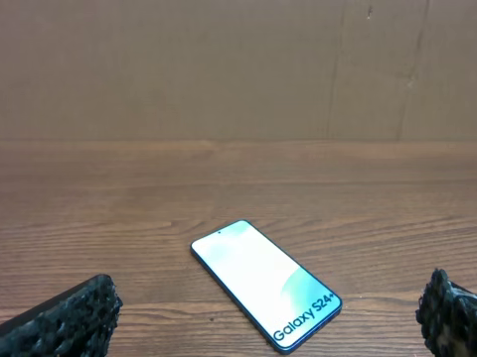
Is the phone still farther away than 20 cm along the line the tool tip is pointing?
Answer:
no
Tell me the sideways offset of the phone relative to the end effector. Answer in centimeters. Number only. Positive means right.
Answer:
0.9
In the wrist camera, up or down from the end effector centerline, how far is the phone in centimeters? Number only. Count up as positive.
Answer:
-15.5
